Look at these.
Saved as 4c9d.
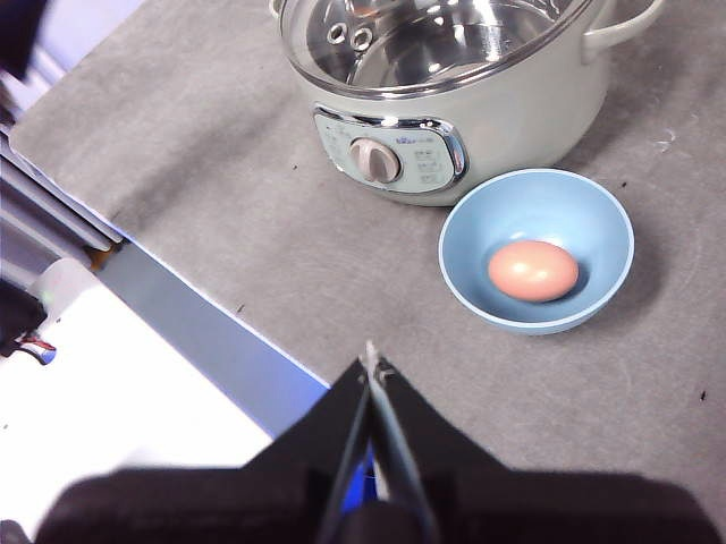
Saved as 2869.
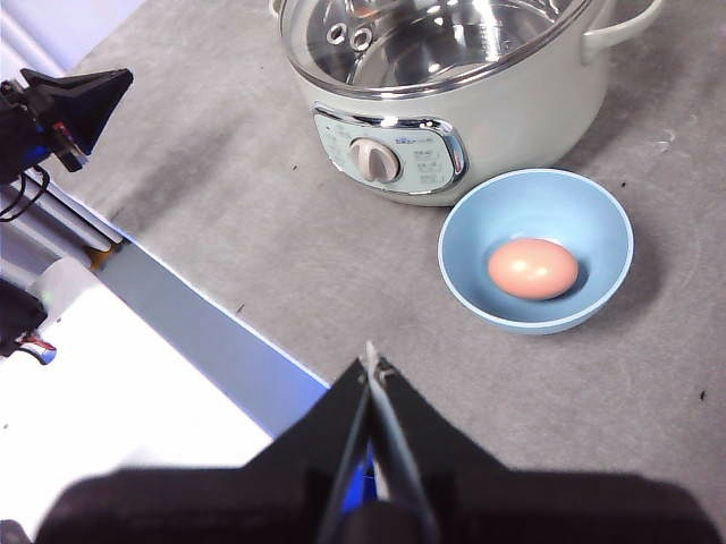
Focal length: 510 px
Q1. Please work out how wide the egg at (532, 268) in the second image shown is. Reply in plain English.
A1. 4.3 centimetres, roughly.

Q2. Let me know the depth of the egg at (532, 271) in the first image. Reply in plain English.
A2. It's about 34.5 centimetres away.

